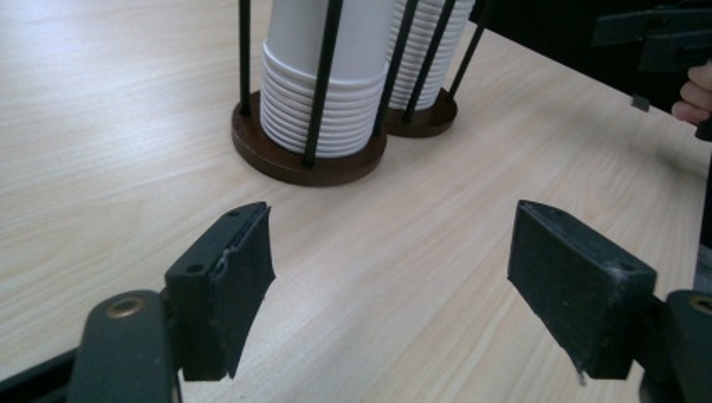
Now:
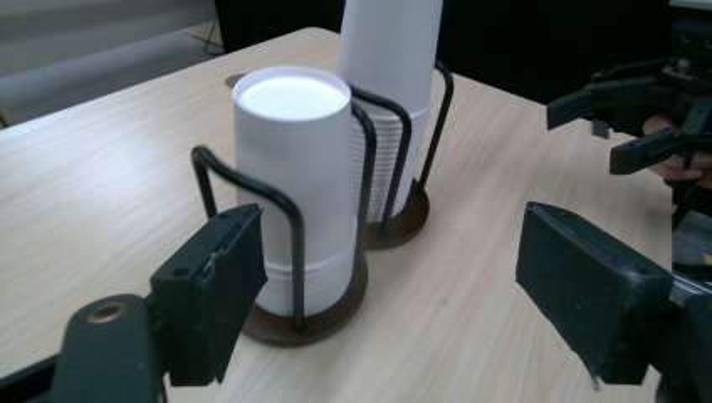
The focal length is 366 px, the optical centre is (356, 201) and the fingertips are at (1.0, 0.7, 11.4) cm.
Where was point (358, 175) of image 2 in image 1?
[394, 37]
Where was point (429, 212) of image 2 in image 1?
[455, 116]
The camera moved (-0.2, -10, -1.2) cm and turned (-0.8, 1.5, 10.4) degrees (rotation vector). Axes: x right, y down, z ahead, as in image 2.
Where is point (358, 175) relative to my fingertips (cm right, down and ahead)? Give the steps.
In image 1: (394, 37)
Lens distortion: small
With the camera's turn undone = (394, 37) rotated by (0.8, -1.5, -10.4) degrees = (354, 28)
Shift in y = 28 - 175 = -147 px
Pixels from centre = 28 - 201 = -173 px
Depth = (focal length · move down - pixels from centre · move ahead) / shift = (366 · (-10) - (-173) · (-1.2)) / (-147) = (-3660 - 207.6) / (-147) = -3867.6 / (-147) = 26.3 cm
Right of the camera = (x - centre x) · depth / focal length = (358 - 356) · 26.3 / 366 = 0.1 cm
Down from the camera = (y - centre y) · depth / focal length = (175 - 201) · 26.3 / 366 = -1.9 cm
Offset = (right, down, depth) - fingertips = (0.1, -1.9, 26.3) - (1.0, 0.7, 11.4) = (-0.9, -2.6, 14.9) cm
Between the fingers? no
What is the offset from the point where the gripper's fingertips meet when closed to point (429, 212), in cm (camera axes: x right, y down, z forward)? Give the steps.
In image 1: (455, 116)
Lens distortion: small
With the camera's turn undone = (455, 116) rotated by (0.8, -1.5, -10.4) degrees = (428, 96)
Shift in y = 96 - 212 = -116 px
Pixels from centre = 96 - 201 = -105 px
Depth = (focal length · move down - pixels from centre · move ahead) / shift = (366 · (-10) - (-105) · (-1.2)) / (-116) = (-3660 - 126) / (-116) = -3786 / (-116) = 32.6 cm
Right of the camera = (x - centre x) · depth / focal length = (429 - 356) · 32.6 / 366 = 6.5 cm
Down from the camera = (y - centre y) · depth / focal length = (212 - 201) · 32.6 / 366 = 1.0 cm
Offset = (right, down, depth) - fingertips = (6.5, 1.0, 32.6) - (1.0, 0.7, 11.4) = (5.5, 0.3, 21.2) cm
Between the fingers? no
